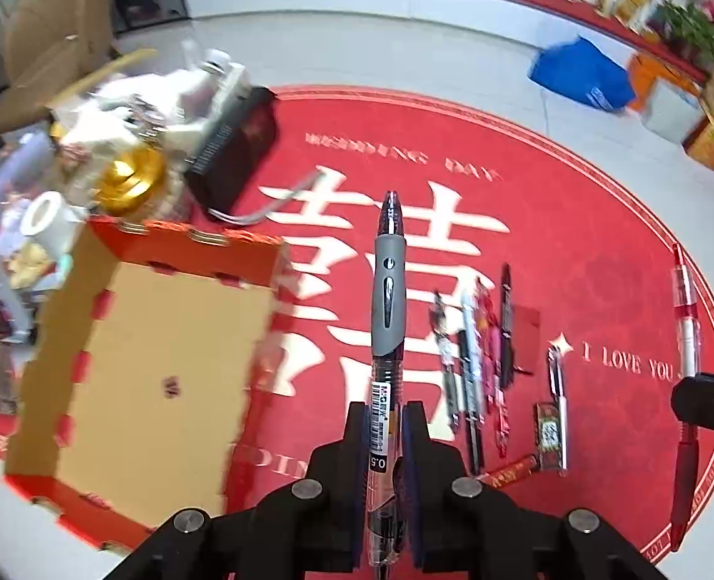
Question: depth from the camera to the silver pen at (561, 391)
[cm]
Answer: 31.1 cm

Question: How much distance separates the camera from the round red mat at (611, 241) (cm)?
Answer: 38.0 cm

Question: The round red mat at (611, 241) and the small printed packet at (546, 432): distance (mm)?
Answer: 244 mm

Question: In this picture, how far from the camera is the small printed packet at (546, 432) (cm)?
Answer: 29.6 cm

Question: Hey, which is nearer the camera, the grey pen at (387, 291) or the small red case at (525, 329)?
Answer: The grey pen

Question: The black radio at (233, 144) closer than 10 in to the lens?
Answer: No

